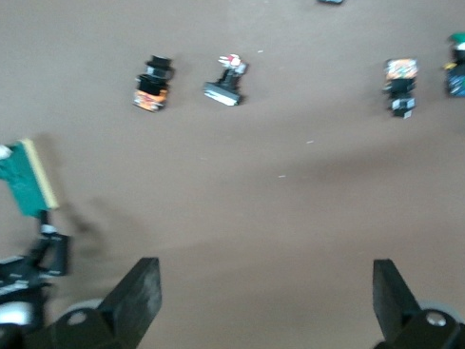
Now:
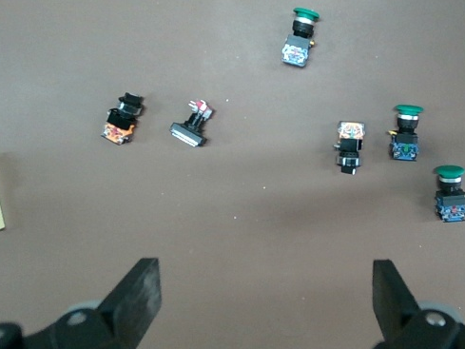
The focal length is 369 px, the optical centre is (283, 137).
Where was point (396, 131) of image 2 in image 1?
[453, 64]
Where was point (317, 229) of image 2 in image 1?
[370, 180]
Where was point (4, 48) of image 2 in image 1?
[23, 24]
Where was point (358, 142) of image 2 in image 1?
[409, 81]
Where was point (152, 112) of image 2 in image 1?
[182, 74]
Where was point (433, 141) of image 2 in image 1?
out of view
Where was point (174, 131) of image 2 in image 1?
[208, 91]
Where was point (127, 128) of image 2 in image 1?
[159, 94]
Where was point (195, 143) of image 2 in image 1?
[232, 101]
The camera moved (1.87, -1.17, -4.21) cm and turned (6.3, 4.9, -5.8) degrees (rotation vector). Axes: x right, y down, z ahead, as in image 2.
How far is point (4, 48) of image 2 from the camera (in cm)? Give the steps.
Same point in image 1: (23, 24)
Lens distortion: small
With the camera's turn undone = (23, 24) rotated by (-6.3, -4.9, 5.8) degrees = (-6, 33)
Shift in y = 33 - 48 = -15 px
Pixels from centre = 33 - 137 = -104 px
Depth = (focal length · move down - pixels from centre · move ahead) / shift = (369 · (-1.17) - (-104) · (-4.21)) / (-15) = (-431.73 - 437.84) / (-15) = -869.57 / (-15) = 58.0 cm
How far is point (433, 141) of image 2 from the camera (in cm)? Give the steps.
Same point in image 1: out of view, so can't triangulate
Depth ≈ 54.2 cm
